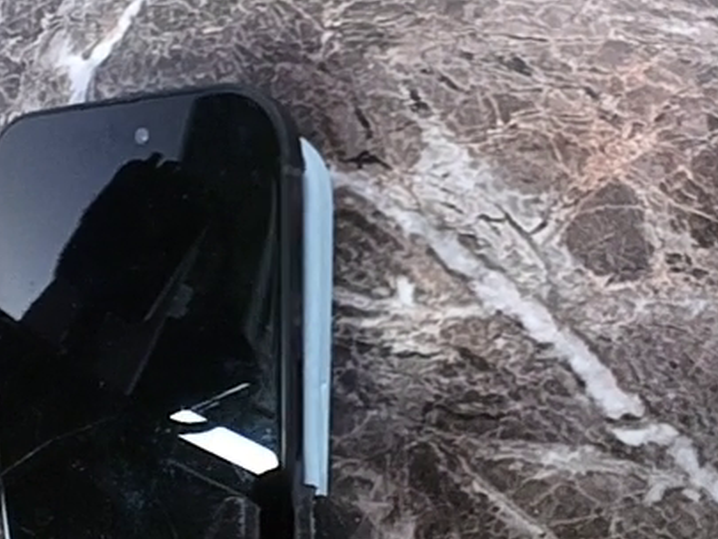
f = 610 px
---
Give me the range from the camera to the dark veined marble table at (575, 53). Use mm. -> 105 mm
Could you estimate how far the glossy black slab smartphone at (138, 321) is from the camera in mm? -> 102 mm
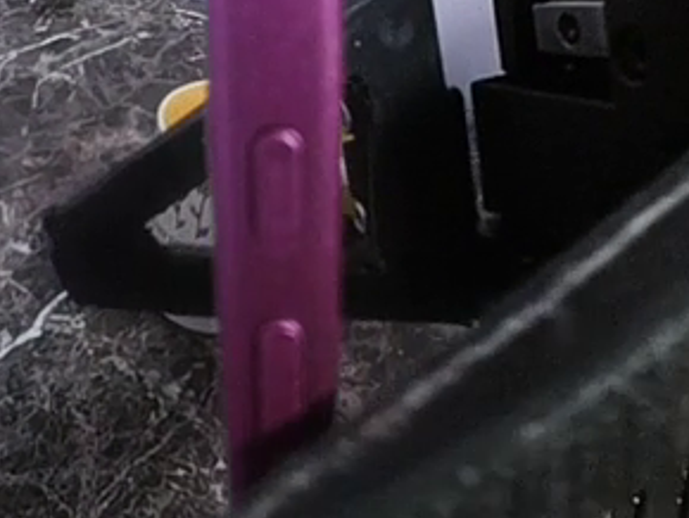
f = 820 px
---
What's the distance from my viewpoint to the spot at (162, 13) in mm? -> 738 mm
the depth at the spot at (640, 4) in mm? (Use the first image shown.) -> 102 mm
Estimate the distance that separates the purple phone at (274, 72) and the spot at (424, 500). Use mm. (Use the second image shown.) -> 31 mm
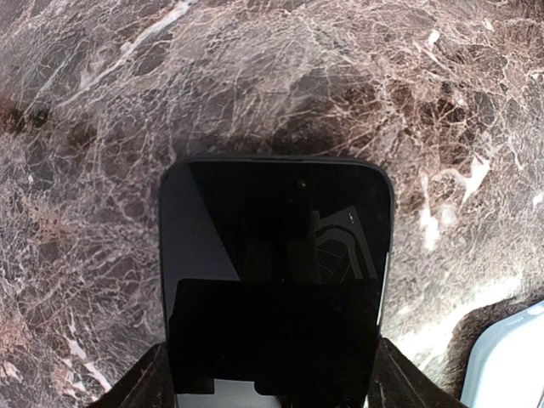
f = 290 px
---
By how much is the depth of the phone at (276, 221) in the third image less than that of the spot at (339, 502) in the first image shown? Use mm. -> 22 mm
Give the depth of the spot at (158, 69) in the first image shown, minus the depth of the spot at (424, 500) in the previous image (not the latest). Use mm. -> 85 mm
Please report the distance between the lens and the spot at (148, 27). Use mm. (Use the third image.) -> 92 mm
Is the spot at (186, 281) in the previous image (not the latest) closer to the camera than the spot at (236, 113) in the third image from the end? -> no
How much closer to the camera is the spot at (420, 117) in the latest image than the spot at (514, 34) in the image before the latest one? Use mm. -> 54 mm
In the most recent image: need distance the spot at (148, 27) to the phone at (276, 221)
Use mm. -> 88 mm
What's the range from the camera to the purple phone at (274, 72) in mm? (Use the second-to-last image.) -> 56 mm
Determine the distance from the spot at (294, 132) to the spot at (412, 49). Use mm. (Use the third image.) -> 57 mm
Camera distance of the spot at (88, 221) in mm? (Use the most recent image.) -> 96 mm
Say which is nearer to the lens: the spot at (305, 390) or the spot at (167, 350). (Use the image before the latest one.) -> the spot at (305, 390)
